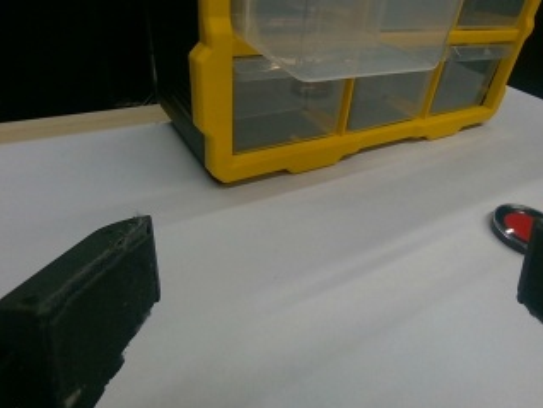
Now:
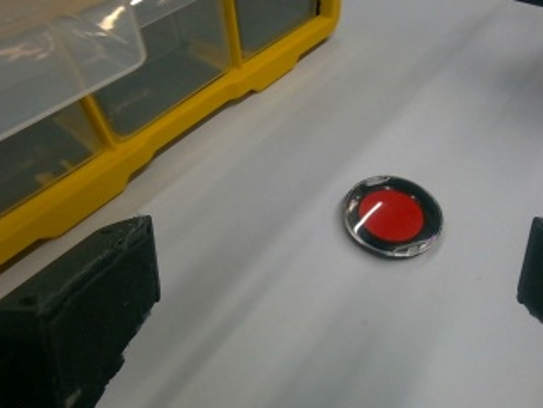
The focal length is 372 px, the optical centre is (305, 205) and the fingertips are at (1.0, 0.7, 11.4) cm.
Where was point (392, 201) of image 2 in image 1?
[527, 222]
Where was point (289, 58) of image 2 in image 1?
[455, 126]
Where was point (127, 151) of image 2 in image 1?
[348, 139]
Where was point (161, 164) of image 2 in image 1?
[358, 159]
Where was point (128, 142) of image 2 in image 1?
[350, 135]
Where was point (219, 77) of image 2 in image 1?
[408, 120]
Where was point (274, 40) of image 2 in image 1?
[449, 110]
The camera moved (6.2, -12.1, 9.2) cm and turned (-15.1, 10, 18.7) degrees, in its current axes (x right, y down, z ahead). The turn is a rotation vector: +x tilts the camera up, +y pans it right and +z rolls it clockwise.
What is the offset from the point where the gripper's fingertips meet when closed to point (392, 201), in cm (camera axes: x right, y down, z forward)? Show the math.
Match in image 1: (527, 222)
Lens distortion: small
With the camera's turn undone = (527, 222) rotated by (15.1, -10, -18.7) degrees = (434, 67)
Parallax in y = 67 - 201 = -134 px
Pixels from centre = 67 - 205 = -138 px
Depth = (focal length × move down - pixels from centre × move ahead) / parallax = (372 × (-12.1) - (-138) × 9.2) / (-134) = (-4501.2 - (-1269.6)) / (-134) = -3231.6 / (-134) = 24.1 cm
Right of the camera = (x - centre x) × depth / focal length = (392 - 305) × 24.1 / 372 = 5.6 cm
Down from the camera = (y - centre y) × depth / focal length = (201 - 205) × 24.1 / 372 = -0.3 cm
Offset = (right, down, depth) - fingertips = (5.6, -0.3, 24.1) - (1.0, 0.7, 11.4) = (4.6, -1.0, 12.7) cm
If I closed now, would that point be between the fingertips? no
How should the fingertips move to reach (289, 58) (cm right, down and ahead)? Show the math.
Match in image 1: (455, 126)
Lens distortion: small
With the camera's turn undone = (455, 126) rotated by (15.1, -10, -18.7) degrees = (346, -15)
Parallax in y = -15 - 58 = -73 px
Pixels from centre = -15 - 205 = -220 px
Depth = (focal length × move down - pixels from centre × move ahead) / parallax = (372 × (-12.1) - (-220) × 9.2) / (-73) = (-4501.2 - (-2024)) / (-73) = -2477.2 / (-73) = 33.9 cm
Right of the camera = (x - centre x) × depth / focal length = (289 - 305) × 33.9 / 372 = -1.5 cm
Down from the camera = (y - centre y) × depth / focal length = (58 - 205) × 33.9 / 372 = -13.4 cm
Offset = (right, down, depth) - fingertips = (-1.5, -13.4, 33.9) - (1.0, 0.7, 11.4) = (-2.5, -14.1, 22.5) cm
If I closed now, would that point be between the fingertips? no
